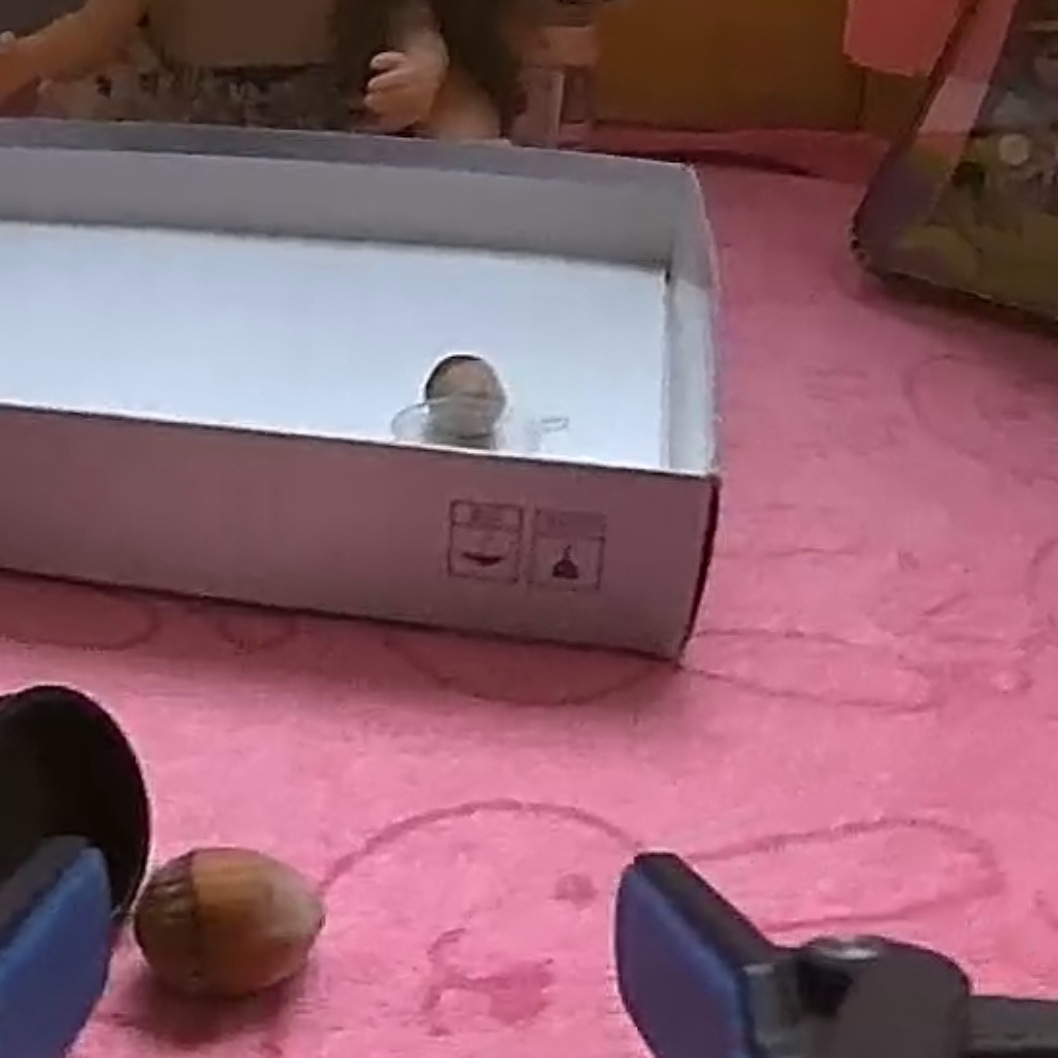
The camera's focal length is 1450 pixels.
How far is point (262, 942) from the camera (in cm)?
17.2
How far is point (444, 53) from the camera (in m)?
0.51
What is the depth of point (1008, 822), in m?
0.21
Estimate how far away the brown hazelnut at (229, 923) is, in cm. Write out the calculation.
Physical size ≈ 2.0 cm
Endpoints: (229, 847), (229, 1004)
Apparent size = 1004 - 847 = 157 px
Depth = focal length × physical size / apparent size = 1450 × 2.0 / 157 = 18.5 cm
